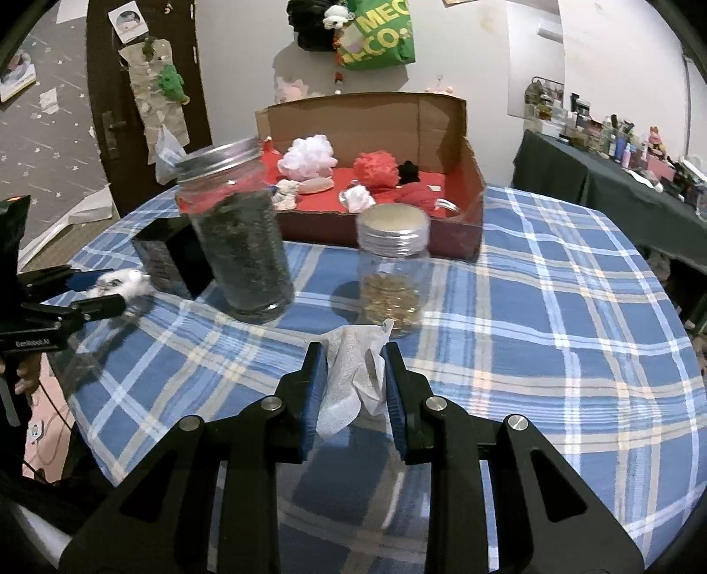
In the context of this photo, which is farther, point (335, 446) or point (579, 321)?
point (579, 321)

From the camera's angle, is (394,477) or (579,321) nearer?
(394,477)

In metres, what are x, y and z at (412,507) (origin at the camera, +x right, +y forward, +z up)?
(0.028, 0.091, -0.104)

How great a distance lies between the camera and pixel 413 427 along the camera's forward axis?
0.071m

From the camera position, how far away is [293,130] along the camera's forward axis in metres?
0.445

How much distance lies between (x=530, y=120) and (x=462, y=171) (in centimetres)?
107.8

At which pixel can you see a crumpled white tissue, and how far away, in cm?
(354,375), 11.7 cm

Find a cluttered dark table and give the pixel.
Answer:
[618,177]

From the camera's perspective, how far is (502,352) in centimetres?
15.4

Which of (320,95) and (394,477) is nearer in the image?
(394,477)

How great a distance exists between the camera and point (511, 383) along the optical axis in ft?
0.446

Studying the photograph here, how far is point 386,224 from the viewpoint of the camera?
5.47 inches

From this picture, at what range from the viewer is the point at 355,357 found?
123 mm

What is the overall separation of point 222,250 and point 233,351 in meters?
0.071

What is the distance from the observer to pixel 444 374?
0.149 metres

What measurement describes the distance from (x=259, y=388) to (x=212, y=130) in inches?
74.74

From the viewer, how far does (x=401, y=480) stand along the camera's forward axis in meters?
0.103

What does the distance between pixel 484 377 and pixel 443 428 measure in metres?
0.095

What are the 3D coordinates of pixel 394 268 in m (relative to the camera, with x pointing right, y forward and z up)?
(0.023, 0.145, 0.007)
